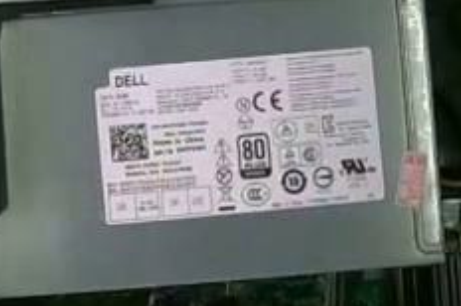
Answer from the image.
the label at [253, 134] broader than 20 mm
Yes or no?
yes
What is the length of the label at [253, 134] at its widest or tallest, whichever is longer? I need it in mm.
approx. 76 mm
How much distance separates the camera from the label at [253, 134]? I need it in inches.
approx. 8.5 in
